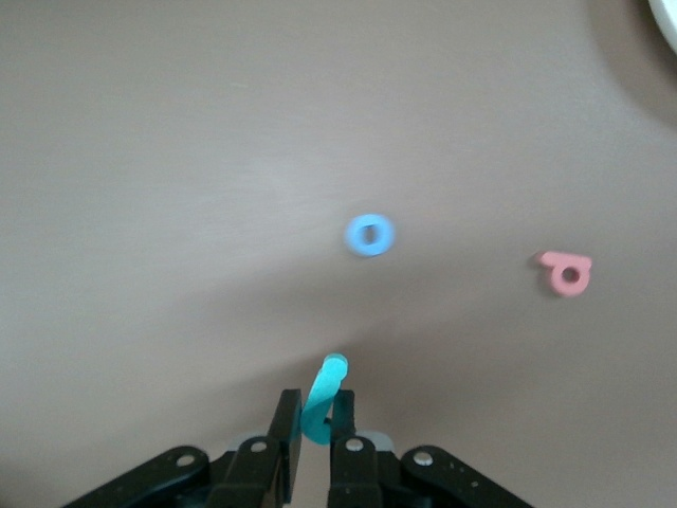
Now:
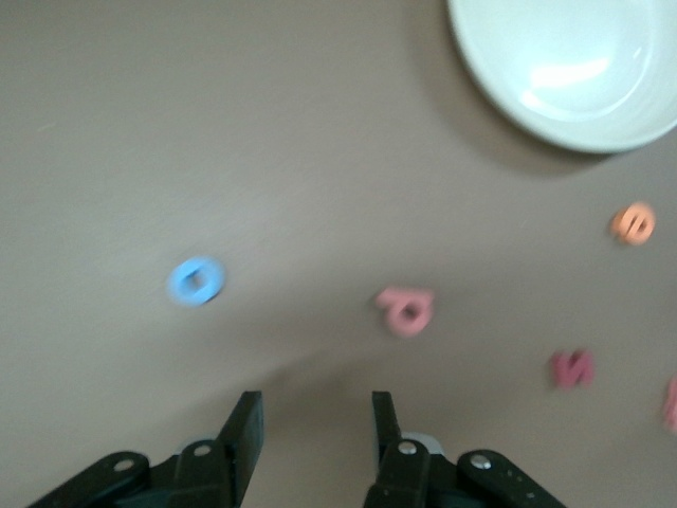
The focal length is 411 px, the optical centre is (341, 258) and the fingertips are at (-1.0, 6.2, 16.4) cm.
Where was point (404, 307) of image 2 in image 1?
[562, 270]
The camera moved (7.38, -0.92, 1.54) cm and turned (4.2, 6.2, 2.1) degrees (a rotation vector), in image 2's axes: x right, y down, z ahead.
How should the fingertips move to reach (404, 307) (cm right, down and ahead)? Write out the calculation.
Match in image 1: (562, 270)
Lens distortion: small
With the camera's turn undone = (562, 270) rotated by (-4.2, -6.2, -2.1) degrees = (509, 292)
Disparity in x = 509 − 404 = 105 px
Pixels from centre = 509 − 341 = 168 px
Depth = (focal length × move right − pixels from centre × move ahead) / disparity = (411 × 7.38 − 168 × 1.54) / 105 = (3033.18 − 258.72) / 105 = 2774.46 / 105 = 26.4 cm
Right of the camera = (x − centre x) × depth / focal length = (404 − 341) × 26.4 / 411 = 4.0 cm
Down from the camera = (y − centre y) × depth / focal length = (307 − 258) × 26.4 / 411 = 3.1 cm
From the fingertips = (right, down, depth) − fingertips = (4.0, 3.1, 26.4) − (-1.0, 6.2, 16.4) = (5.0, -3.1, 10.0) cm
If I closed now, would that point be between the fingertips? no
